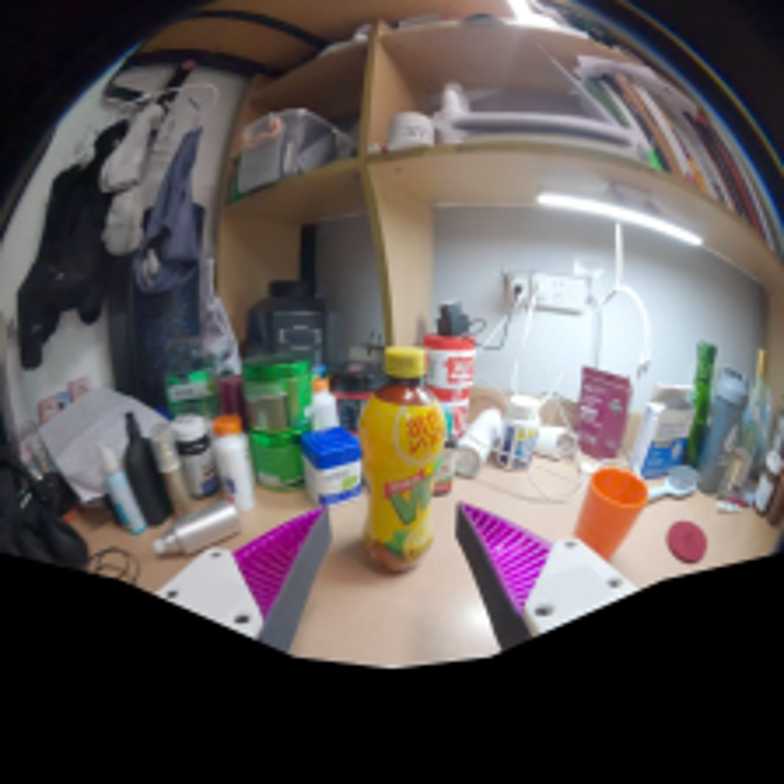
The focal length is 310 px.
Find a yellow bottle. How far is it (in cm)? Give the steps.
Pixel: (404, 460)
Edges: (365, 460), (439, 460)
Size in pixels = 439 − 365 = 74 px
Physical size ≈ 5.6 cm
Depth = focal length × physical size ÷ size in pixels = 310 × 5.6 ÷ 74 = 23.5 cm
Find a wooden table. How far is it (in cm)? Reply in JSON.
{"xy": [386, 603], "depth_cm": 22.5}
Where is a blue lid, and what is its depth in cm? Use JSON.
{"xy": [330, 446], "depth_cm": 34.9}
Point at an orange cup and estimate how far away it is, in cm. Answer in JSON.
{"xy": [617, 512], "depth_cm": 20.7}
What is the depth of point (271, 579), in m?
0.083
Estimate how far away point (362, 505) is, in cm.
37.1
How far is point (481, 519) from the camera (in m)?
0.125
